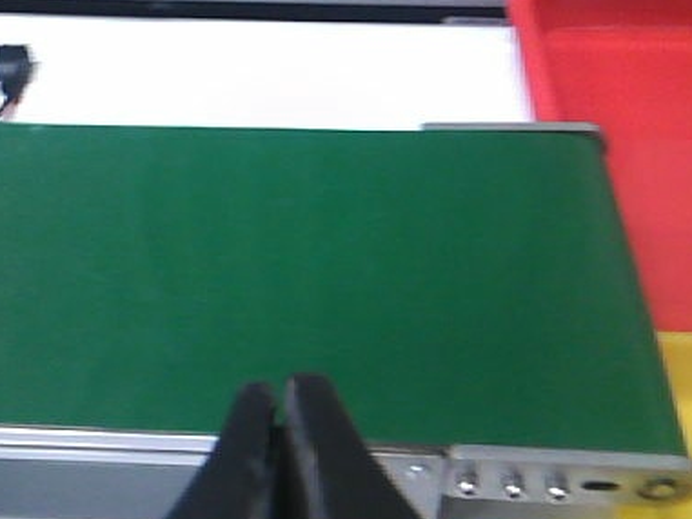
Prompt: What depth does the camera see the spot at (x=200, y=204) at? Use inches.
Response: The depth is 14.0 inches.

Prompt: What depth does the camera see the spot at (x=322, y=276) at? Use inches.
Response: The depth is 13.2 inches.

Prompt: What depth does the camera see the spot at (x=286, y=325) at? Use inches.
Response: The depth is 12.7 inches.

